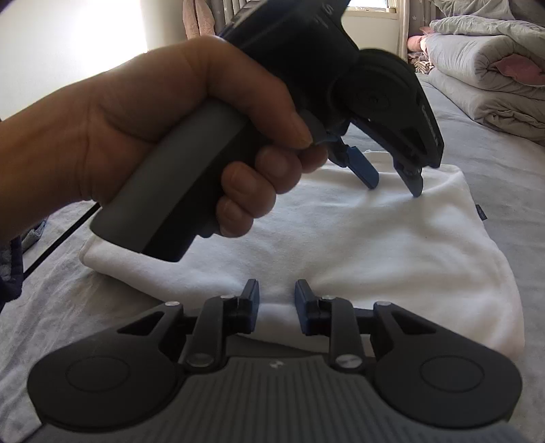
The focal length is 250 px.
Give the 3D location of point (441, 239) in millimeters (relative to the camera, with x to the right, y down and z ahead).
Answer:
(130, 10, 166)

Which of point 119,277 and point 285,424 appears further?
point 119,277

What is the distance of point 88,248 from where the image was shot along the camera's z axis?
202 mm

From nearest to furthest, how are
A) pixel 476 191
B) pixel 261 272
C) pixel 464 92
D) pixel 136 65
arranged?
pixel 136 65
pixel 261 272
pixel 476 191
pixel 464 92

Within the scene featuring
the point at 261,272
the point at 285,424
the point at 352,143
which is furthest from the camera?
the point at 352,143

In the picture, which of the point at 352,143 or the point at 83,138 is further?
the point at 352,143

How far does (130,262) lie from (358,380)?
0.632 feet

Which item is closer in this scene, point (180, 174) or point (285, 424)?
point (285, 424)

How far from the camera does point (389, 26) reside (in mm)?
1491

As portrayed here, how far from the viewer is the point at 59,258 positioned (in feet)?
0.70

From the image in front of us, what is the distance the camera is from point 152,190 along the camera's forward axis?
0.295 ft

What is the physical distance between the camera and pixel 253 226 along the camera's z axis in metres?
0.20

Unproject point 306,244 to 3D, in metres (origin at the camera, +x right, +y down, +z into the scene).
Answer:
(0.023, 0.014, 0.186)

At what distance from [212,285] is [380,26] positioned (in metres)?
2.43

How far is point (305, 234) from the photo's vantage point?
194mm

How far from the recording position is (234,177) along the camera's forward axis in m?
0.10

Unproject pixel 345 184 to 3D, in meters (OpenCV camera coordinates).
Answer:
(0.070, -0.041, 0.243)

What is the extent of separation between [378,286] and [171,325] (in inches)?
4.96

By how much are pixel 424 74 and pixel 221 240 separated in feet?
4.48

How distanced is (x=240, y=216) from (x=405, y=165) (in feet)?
0.39

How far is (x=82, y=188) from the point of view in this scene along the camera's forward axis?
0.08m

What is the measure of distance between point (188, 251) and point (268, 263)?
2.59 inches

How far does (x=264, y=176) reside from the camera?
11.4 centimetres
